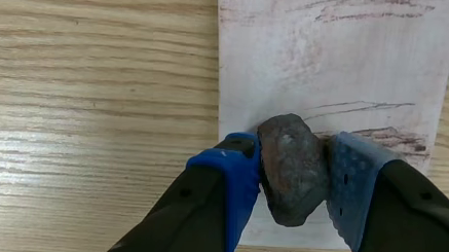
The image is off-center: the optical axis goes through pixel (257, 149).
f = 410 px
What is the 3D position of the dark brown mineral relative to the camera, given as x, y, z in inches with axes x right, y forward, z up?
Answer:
[0.4, 4.6, -0.1]
